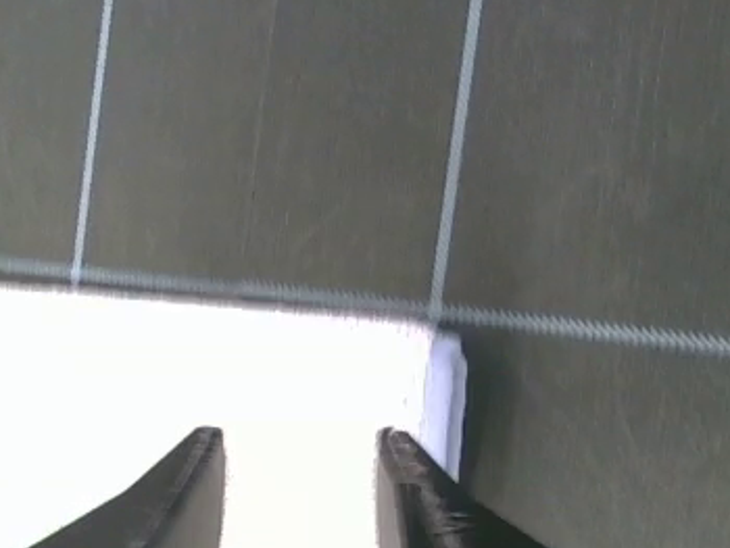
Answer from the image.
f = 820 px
- point [687, 151] range from camera: 0.19 m
- point [578, 244] camera range: 0.20 m
- measured depth of point [361, 396]: 0.20 m
